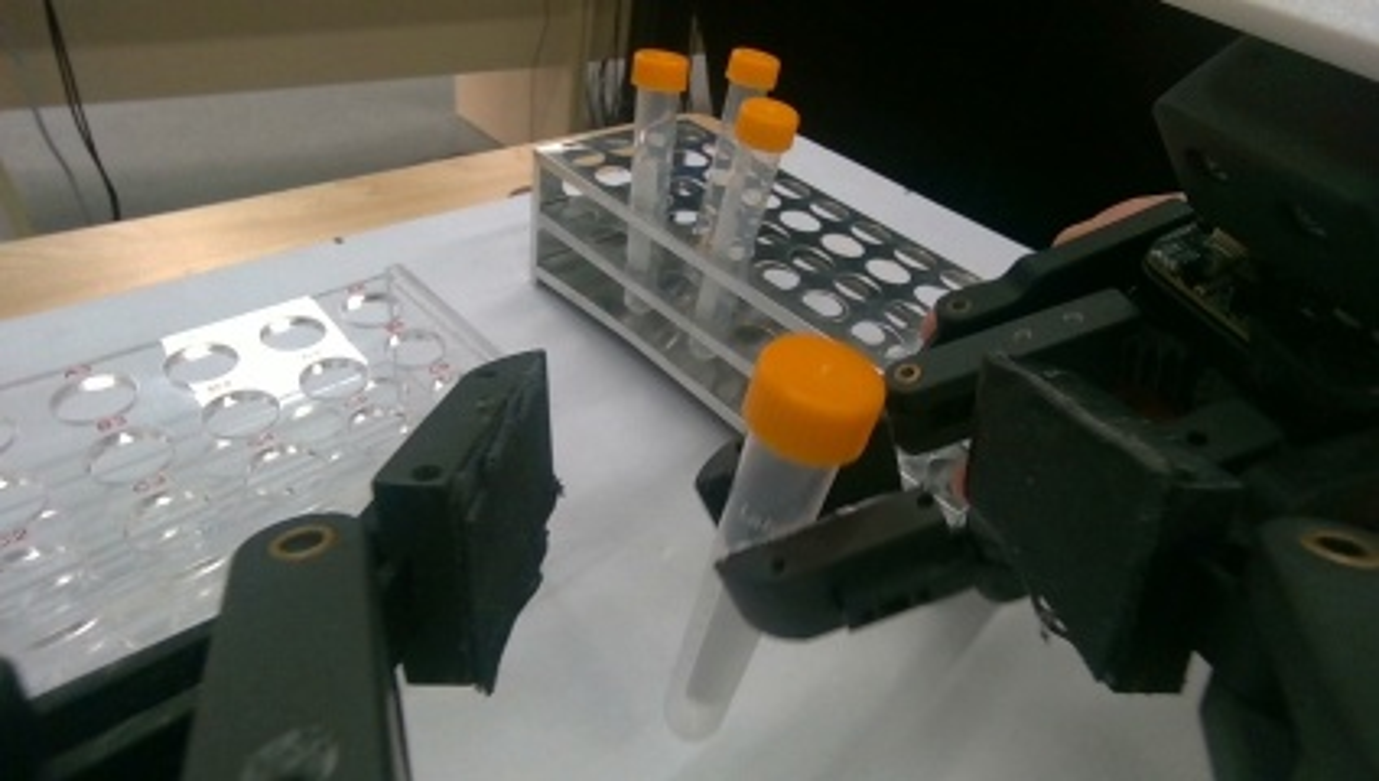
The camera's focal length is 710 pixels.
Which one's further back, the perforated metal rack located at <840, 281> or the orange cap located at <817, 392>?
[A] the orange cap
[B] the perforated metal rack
B
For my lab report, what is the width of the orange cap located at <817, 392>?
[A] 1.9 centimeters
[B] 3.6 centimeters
A
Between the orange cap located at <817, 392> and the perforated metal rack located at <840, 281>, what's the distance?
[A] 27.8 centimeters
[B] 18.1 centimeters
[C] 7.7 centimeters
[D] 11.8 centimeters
B
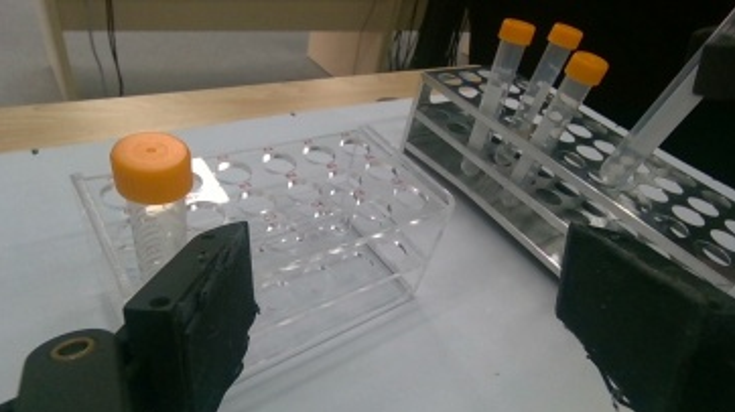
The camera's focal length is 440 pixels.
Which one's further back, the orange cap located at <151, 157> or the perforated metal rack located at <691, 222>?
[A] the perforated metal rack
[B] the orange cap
A
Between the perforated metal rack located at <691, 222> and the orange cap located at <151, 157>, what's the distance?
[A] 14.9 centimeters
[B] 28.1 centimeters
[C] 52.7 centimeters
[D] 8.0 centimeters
B
